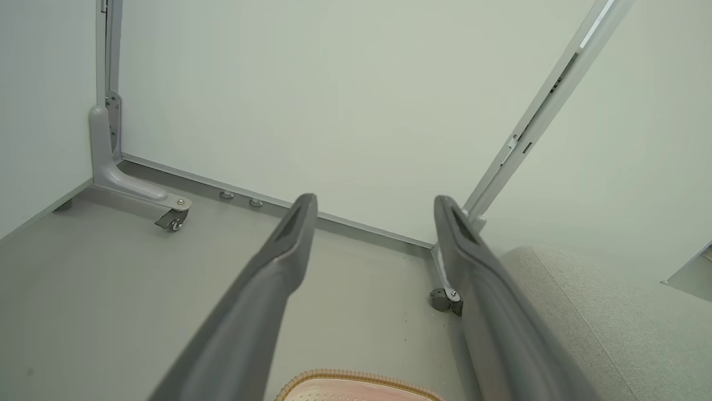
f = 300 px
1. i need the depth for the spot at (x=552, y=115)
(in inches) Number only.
28.8
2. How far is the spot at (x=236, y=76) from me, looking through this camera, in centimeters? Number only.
66.6
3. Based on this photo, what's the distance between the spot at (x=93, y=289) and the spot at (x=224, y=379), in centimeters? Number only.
70.2
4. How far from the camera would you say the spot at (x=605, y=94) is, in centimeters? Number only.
70.0
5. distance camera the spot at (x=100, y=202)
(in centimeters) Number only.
71.2
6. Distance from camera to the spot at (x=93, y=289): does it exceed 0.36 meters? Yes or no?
yes
